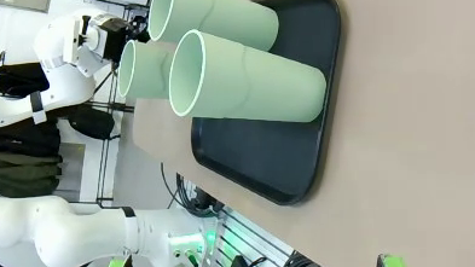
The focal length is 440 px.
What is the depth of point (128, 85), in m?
0.609
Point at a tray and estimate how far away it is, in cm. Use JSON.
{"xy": [271, 158], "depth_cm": 56.7}
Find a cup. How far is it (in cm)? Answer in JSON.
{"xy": [185, 5], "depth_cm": 49.7}
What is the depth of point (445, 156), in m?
0.347
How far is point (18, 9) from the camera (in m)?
3.656
